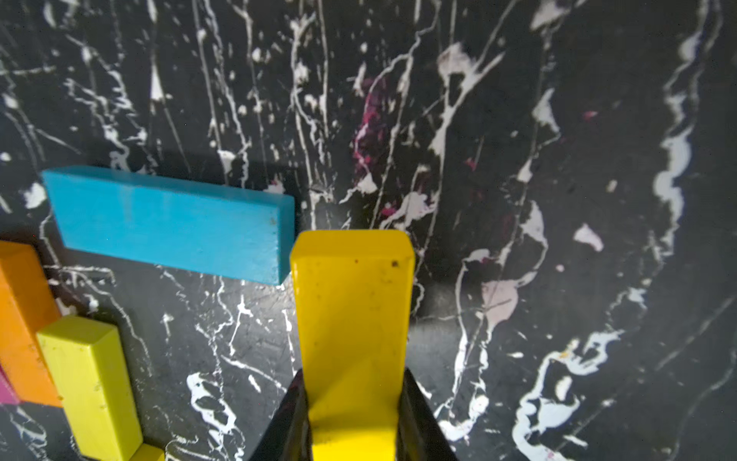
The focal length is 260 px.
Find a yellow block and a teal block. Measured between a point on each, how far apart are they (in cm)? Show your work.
Yellow block: pixel (353, 303), depth ≈ 6.5 cm
Teal block: pixel (171, 224), depth ≈ 9.2 cm
Gap across the image ≈ 6.8 cm
Depth gap = 9.2 - 6.5 = 2.7 cm
Distance = sqrt(gap across the image^2 + depth gap^2) = sqrt(6.8^2 + 2.7^2) = 7.3 cm
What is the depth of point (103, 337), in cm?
12.6
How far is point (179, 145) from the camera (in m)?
0.10
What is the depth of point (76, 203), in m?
0.09
